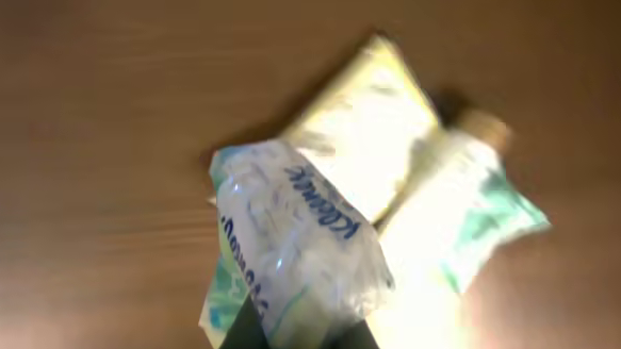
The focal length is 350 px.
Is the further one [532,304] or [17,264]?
[532,304]

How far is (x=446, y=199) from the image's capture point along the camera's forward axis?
0.341 metres

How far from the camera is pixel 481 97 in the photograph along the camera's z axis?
0.371 meters

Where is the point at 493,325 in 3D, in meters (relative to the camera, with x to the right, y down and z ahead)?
(0.217, 0.179, 0.414)

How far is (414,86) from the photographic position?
35.6 cm

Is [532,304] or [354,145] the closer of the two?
[354,145]

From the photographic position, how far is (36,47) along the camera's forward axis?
0.982ft

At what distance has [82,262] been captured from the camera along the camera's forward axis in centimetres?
33.1

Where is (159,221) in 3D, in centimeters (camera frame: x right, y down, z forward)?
(-15.0, 4.7, 33.7)

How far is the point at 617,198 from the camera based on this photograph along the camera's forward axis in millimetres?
415

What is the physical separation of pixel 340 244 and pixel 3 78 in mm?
374

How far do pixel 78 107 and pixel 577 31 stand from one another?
51.4 cm

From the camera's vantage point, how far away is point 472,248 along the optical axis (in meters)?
0.374

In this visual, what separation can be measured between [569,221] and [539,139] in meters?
0.108

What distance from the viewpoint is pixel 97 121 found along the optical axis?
1.036 feet

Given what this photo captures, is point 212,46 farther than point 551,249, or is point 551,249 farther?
point 551,249

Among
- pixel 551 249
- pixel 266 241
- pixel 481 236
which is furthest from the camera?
pixel 551 249

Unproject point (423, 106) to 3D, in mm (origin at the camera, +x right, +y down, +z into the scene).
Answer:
(114, -69, 355)

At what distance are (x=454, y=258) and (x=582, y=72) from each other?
24.6cm

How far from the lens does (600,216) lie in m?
0.415

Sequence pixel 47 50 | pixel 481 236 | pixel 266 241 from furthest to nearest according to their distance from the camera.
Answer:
pixel 481 236 > pixel 47 50 > pixel 266 241

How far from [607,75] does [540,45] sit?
0.089 metres

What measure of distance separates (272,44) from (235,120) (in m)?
0.081
